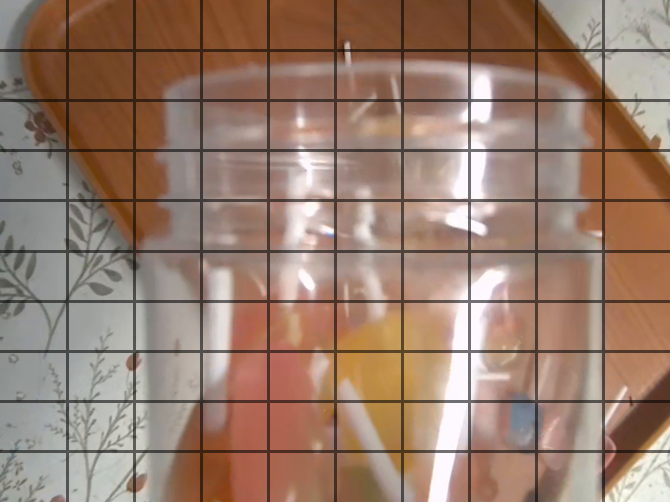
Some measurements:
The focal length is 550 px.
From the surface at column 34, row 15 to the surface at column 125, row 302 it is 4.9 inches.
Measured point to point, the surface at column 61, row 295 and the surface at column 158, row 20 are 4.9 inches apart.
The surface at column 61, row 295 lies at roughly 9.5 inches from the camera.
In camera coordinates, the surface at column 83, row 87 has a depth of 9.9 inches.
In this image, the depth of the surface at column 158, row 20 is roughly 10.2 inches.
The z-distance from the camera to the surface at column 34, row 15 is 9.7 inches.
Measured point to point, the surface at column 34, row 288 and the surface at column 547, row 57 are 10.3 inches apart.
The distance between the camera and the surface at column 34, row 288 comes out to 9.5 inches.
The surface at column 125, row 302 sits 9.6 inches from the camera.
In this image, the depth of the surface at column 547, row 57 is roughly 10.8 inches.
